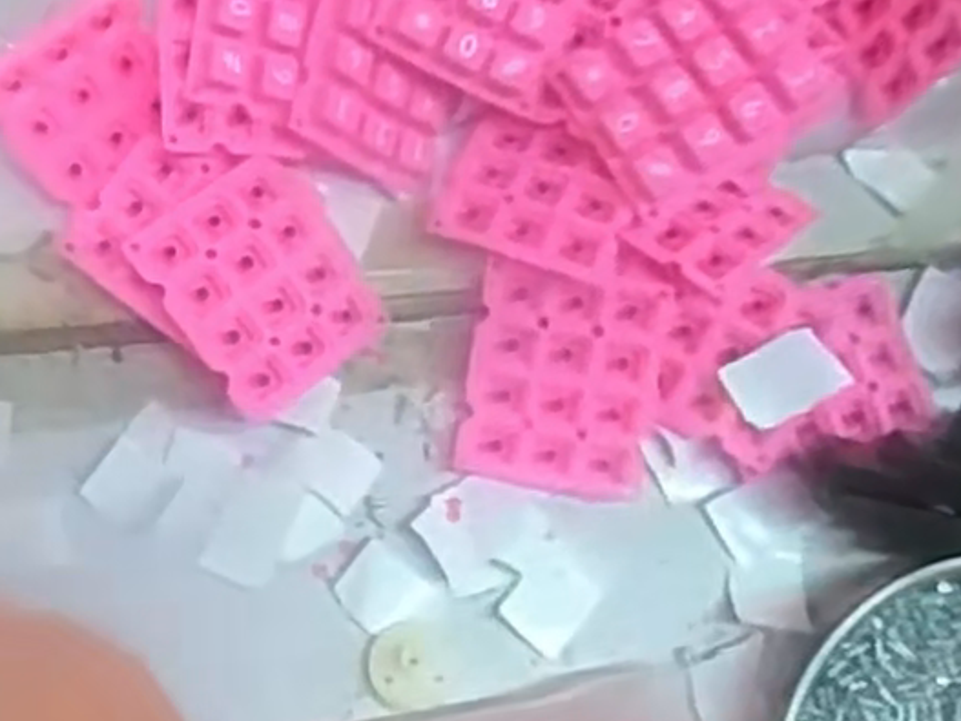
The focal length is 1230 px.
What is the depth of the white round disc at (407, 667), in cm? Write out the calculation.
Endpoints: (407, 621), (407, 714)
Actual size: about 2.4 cm
Size in pixels = 714 - 621 = 93 px
Distance = focal length * actual size / size in pixels = 1230 * 2.4 / 93 = 31.7 cm
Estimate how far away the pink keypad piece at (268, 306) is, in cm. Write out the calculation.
Endpoints: (200, 182), (335, 377)
Actual size: about 6.3 cm
Size in pixels = sqrt((335 - 200)^2 + (377 - 182)^2) = 237 px
Distance = focal length * actual size / size in pixels = 1230 * 6.3 / 237 = 32.7 cm
